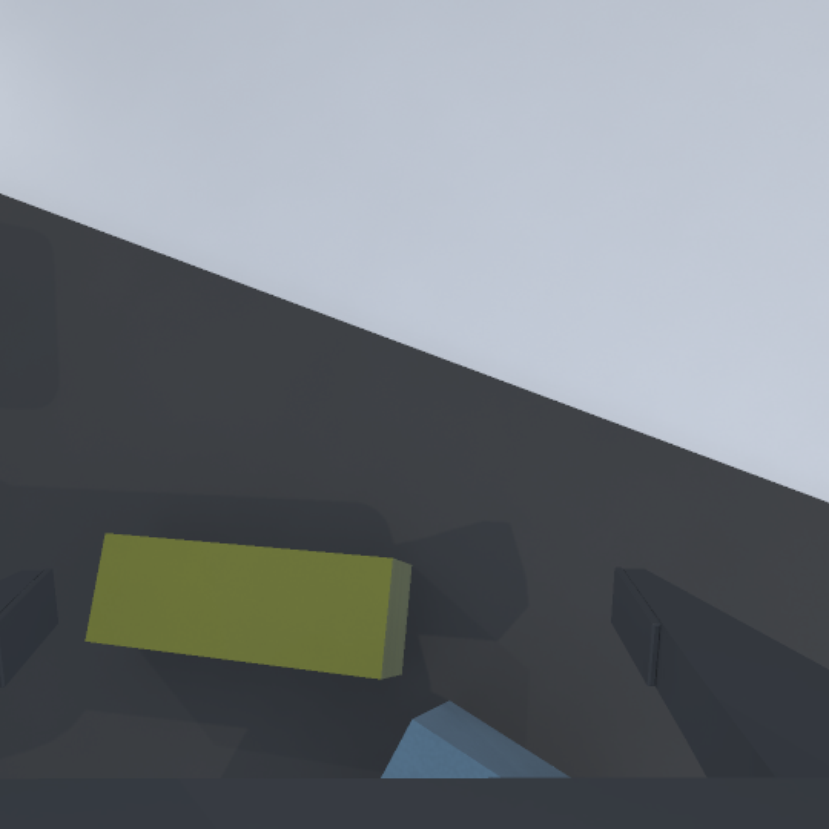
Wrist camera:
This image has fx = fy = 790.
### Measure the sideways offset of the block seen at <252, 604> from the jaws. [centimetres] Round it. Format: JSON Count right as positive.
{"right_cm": -2}

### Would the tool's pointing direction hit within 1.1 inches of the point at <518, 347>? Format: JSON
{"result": false}

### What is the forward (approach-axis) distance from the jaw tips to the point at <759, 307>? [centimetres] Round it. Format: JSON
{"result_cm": 5}

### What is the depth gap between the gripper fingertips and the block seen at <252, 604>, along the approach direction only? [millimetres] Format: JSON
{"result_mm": 25}

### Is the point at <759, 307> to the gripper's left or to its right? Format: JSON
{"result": "right"}

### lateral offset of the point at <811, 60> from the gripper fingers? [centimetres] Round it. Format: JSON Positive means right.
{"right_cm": 12}

